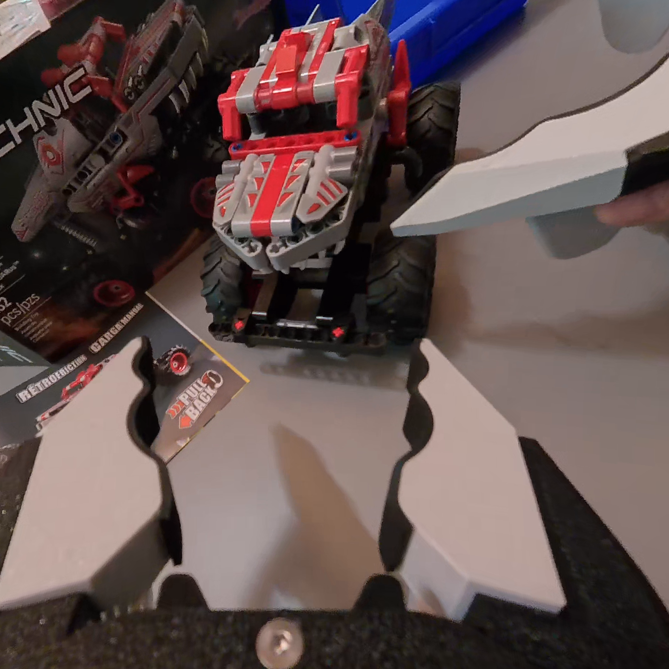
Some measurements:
I'd like the distance from the camera to the spot at x=54, y=264. Give it in millimeters. Tell me briefly. Somewhere near 222 mm.
Tell me which of the spot at x=596, y=56 and the spot at x=173, y=474 sits nearer to the lens. Answer in a sentence. Pretty sure it's the spot at x=173, y=474.
Compute the depth of the spot at x=67, y=88 in camera coordinates. Give it in millimeters. Tell me briefly. About 193 mm.
From the camera's point of view, is the spot at x=569, y=130 more than 51 mm away? Yes
Please report the distance between the lens and the spot at x=467, y=524. Give it in millimeters. Answer in a sentence. It's about 70 mm away.
Quick one: depth of the spot at x=34, y=497? Give it in millimeters. Tell me briefly. Looks like 63 mm.
